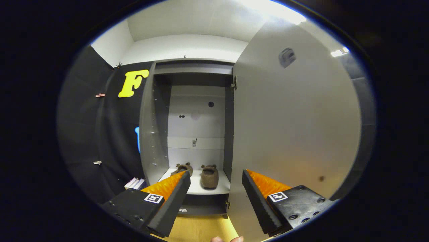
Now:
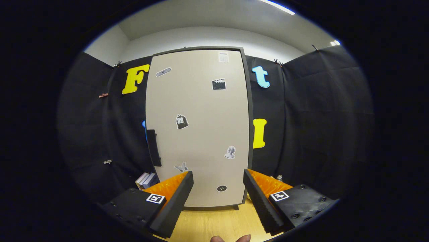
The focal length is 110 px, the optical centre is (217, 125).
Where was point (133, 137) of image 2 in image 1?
[124, 141]
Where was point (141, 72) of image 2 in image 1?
[139, 76]
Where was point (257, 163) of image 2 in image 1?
hidden
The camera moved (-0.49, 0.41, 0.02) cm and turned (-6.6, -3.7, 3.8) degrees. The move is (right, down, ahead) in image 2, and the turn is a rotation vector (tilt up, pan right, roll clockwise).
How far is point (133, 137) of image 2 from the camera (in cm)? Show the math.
Match in image 1: (124, 141)
Lens distortion: too large to triangulate
Estimated depth ≈ 67.5 cm
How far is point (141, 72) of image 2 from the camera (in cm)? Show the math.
Match in image 1: (139, 76)
Lens distortion: too large to triangulate
Estimated depth ≈ 65.6 cm
